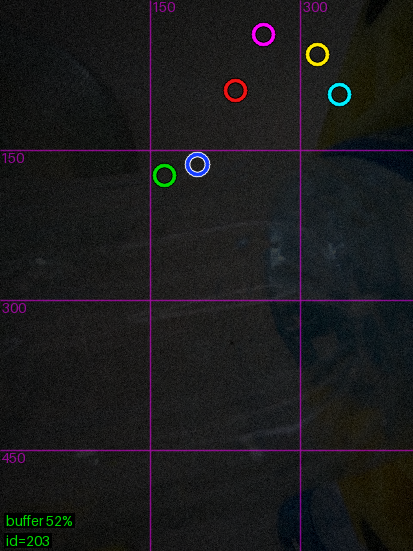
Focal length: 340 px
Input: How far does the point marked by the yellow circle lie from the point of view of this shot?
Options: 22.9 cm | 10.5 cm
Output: 22.9 cm
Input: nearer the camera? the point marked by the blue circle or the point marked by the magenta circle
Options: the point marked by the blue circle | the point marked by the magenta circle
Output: the point marked by the magenta circle
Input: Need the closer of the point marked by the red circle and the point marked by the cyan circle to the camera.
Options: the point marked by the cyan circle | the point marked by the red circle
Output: the point marked by the cyan circle
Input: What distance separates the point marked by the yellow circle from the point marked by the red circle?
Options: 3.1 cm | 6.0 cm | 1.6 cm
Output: 6.0 cm
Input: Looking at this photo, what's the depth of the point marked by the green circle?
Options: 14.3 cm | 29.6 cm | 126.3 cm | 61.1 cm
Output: 29.6 cm
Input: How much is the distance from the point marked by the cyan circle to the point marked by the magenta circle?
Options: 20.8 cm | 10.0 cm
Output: 20.8 cm
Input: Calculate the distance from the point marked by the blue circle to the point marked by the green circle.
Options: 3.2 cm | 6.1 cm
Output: 3.2 cm
